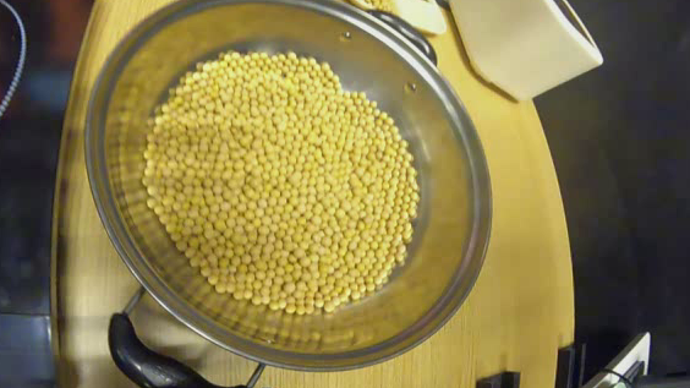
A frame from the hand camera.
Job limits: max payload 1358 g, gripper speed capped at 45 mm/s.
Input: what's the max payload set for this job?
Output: 1358 g
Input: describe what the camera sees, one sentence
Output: A shiny metal pot holding a layer of small round yellow beans sits on a light wooden surface, with a white container near the top right.
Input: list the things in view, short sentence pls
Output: There's a metal pot with black handles, yellow beans, a wooden surface and a white container.
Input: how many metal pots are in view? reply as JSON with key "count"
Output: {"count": 1}
Input: distance camera the pot @ <288, 174>
Output: around 0.259 m
Input: Report the depth value at the surface at <421, 76>.
Output: around 0.296 m
Input: Estimate how far the spot @ <523, 22> lies from the desk @ <515, 301> in the physical scene.
Output: around 0.317 m
